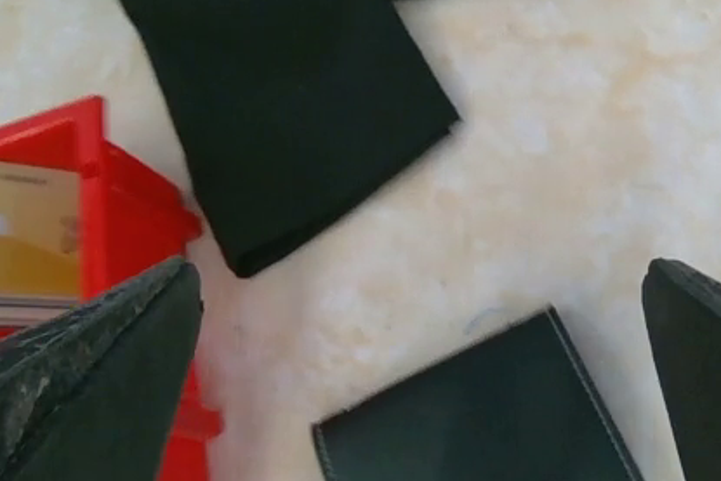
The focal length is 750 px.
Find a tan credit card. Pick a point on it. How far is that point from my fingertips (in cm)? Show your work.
Where the fingertips would meet: pixel (425, 273), depth: about 14.9 cm
Tan credit card: pixel (18, 226), depth: about 29.4 cm
Ahead = object depth - fingertip depth = 29.4 - 14.9 = 14.5 cm
Right of the fingertips: about -16.4 cm
Down from the fingertips: about 0.2 cm
Distance = sqrt(ahead^2 + right^2 + down^2) = sqrt(14.5^2 + (-16.4)^2 + 0.2^2) = 21.9 cm
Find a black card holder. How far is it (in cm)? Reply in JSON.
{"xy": [478, 464], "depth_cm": 26.7}
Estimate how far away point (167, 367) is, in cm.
13.0
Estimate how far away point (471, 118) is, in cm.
34.3
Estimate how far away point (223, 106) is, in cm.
35.7
